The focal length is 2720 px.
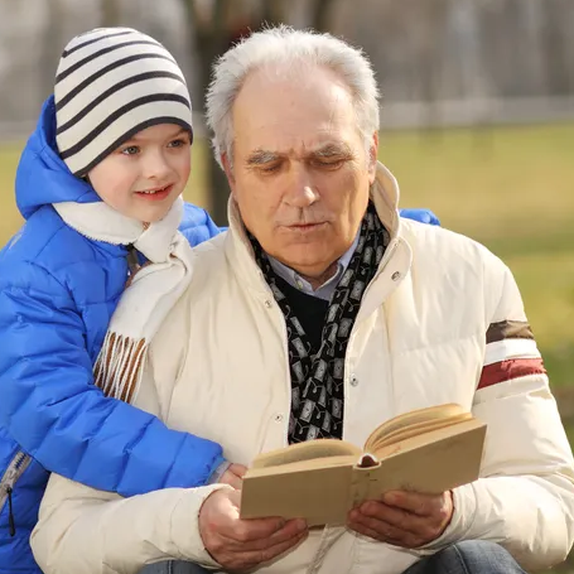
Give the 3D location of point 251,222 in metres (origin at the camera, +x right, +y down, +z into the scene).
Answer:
(-0.07, -0.14, 5.74)

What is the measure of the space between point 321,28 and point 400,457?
2329cm

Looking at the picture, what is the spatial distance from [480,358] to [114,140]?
92 cm

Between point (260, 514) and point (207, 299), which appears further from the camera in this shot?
point (207, 299)

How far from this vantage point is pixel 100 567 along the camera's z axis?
5291mm

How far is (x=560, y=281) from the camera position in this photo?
23.4 meters

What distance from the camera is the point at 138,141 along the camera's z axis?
19.4 ft

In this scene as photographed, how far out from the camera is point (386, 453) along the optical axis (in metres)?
4.79

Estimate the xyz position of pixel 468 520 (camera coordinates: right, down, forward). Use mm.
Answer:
(350, 449, 5241)

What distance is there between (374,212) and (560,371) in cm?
1053

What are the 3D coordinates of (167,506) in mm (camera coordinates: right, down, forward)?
(-229, 419, 5199)

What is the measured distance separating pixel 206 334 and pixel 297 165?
0.41 metres

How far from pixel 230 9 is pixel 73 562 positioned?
14.3 m

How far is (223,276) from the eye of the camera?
230 inches

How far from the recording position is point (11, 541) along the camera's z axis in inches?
234

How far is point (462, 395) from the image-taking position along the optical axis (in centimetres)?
562

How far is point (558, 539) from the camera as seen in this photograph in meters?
5.54

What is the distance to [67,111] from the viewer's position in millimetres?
6018

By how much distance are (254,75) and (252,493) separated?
1.27 m

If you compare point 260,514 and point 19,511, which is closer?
point 260,514
